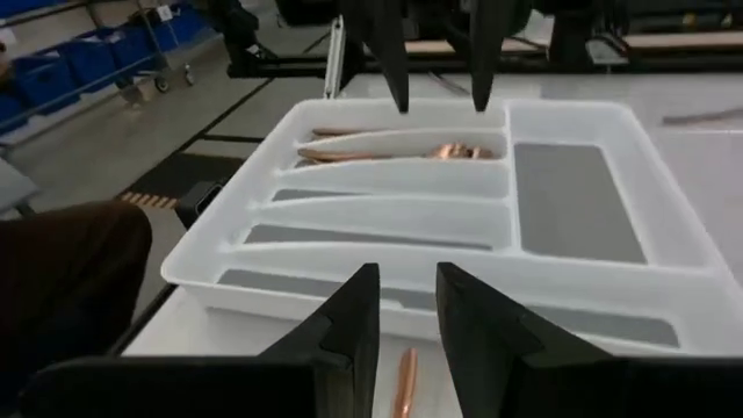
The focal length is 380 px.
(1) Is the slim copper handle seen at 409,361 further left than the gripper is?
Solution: no
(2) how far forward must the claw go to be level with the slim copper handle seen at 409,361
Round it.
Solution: 4 in
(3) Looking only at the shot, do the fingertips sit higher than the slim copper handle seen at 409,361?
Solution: yes
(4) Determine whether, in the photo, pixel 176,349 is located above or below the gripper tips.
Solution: below
